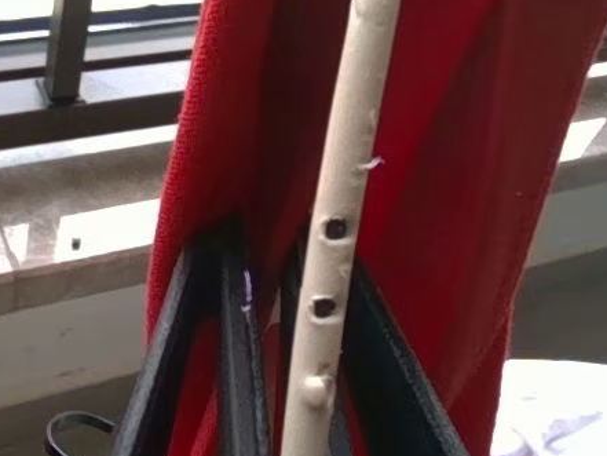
Which one is more in the foreground, point 152,8 or point 588,436?
Point 588,436.
Is it more than 50in from the camera to point 58,350? Answer yes or no.
No.
Which is closer to where the photo was taken from, point 17,175 or point 562,389?
Point 562,389.
Is the distance from the camera to point 43,312 greater than the distance to point 600,117? Answer yes or no.
No.
